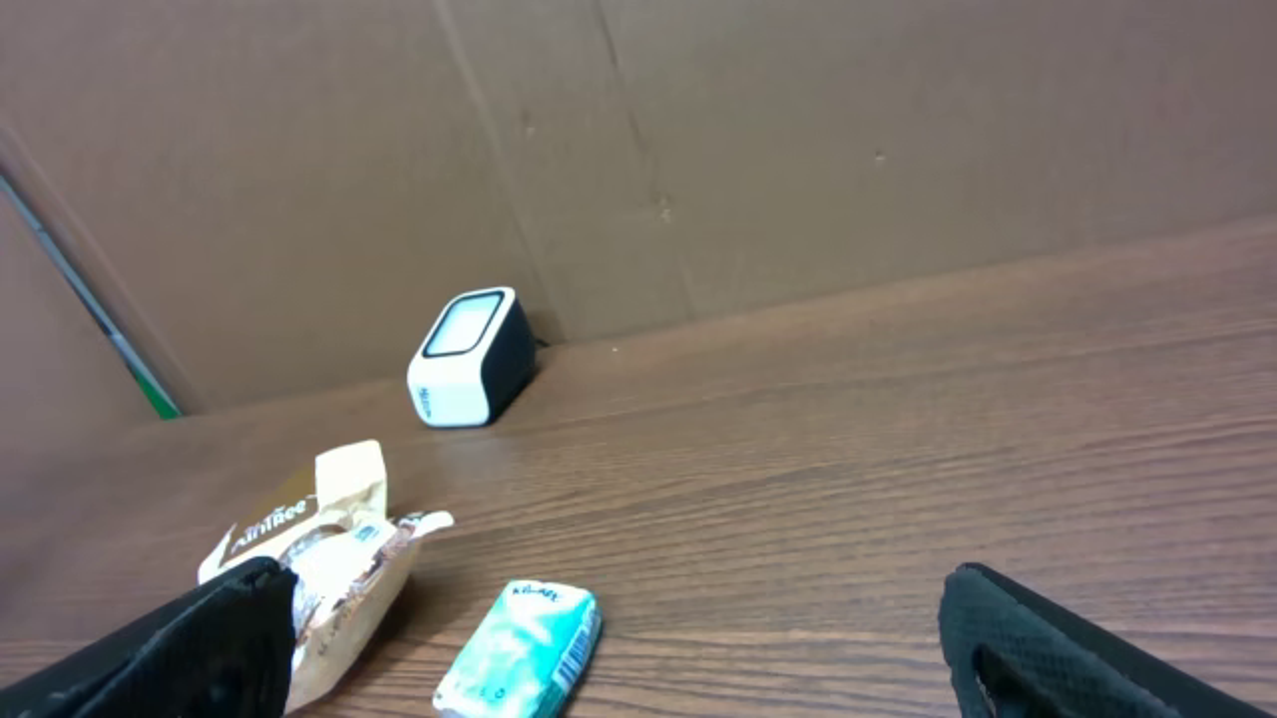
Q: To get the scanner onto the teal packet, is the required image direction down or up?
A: down
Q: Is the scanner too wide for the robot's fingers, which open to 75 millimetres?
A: yes
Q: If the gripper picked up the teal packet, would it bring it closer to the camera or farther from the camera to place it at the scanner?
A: farther
